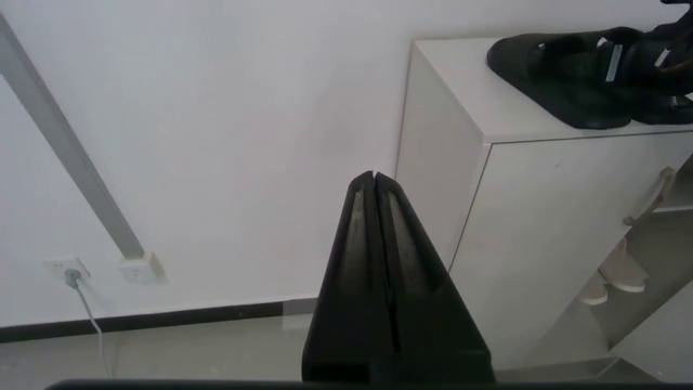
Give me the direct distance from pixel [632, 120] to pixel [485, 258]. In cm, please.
20.2cm
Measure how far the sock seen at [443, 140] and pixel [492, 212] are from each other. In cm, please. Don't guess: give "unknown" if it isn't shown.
unknown
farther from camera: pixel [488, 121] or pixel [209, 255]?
pixel [209, 255]
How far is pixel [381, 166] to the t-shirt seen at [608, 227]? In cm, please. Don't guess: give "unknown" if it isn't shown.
unknown
